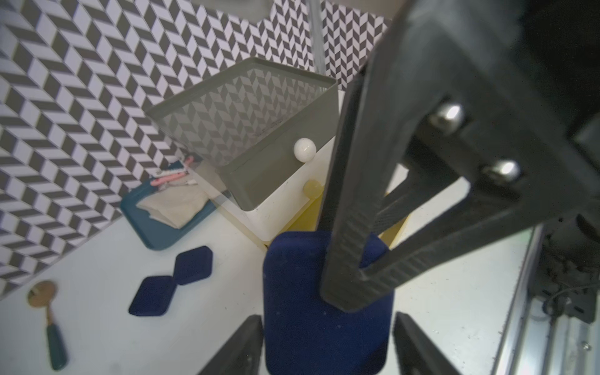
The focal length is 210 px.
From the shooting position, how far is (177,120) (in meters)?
0.285

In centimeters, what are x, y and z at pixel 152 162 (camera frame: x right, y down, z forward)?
(-41.2, -8.9, 52.0)

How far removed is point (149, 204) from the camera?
44.4 centimetres

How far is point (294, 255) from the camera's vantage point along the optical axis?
87 mm

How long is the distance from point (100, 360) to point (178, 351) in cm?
12.3

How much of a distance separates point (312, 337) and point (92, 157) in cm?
59.6

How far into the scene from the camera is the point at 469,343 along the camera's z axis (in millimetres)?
288

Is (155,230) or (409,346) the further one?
(155,230)

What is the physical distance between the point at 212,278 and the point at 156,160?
34.7 cm

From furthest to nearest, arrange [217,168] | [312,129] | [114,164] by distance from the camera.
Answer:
[114,164] → [312,129] → [217,168]

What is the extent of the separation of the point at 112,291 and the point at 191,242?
14.7 centimetres

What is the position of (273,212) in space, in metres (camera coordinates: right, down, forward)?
(-0.064, 0.016, 0.309)

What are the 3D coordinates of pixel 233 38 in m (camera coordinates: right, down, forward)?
(-0.218, -0.396, 0.544)

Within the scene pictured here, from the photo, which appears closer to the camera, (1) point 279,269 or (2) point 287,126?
(1) point 279,269

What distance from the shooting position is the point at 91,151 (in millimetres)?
429

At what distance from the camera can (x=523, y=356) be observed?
0.894ft

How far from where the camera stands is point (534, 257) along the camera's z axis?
1.123 ft

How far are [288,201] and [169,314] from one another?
26.8 centimetres

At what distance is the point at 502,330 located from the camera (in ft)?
0.966

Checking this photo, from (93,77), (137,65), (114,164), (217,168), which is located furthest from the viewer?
(114,164)

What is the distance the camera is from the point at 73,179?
426mm

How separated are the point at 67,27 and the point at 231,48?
296 mm

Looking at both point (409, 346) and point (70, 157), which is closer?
point (409, 346)
